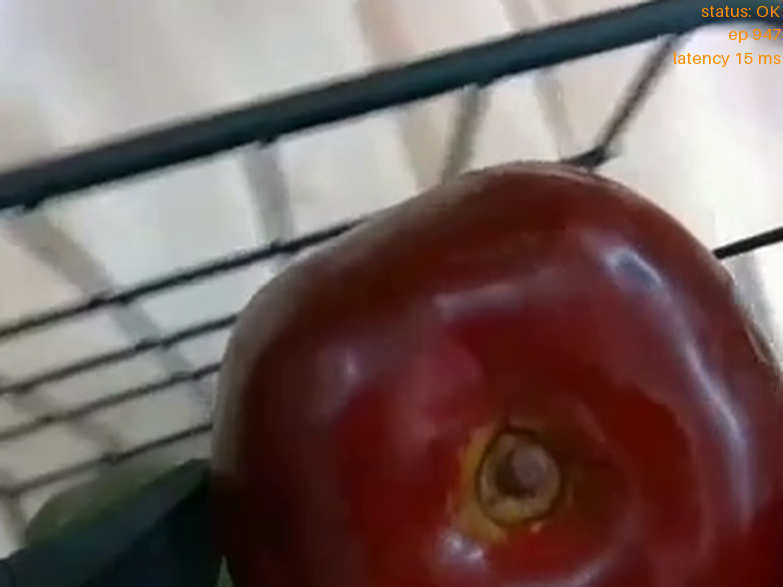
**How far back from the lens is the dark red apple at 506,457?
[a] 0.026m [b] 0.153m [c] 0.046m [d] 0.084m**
[d] 0.084m

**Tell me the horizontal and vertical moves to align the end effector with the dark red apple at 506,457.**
Left: 0.003m, up: 0.017m

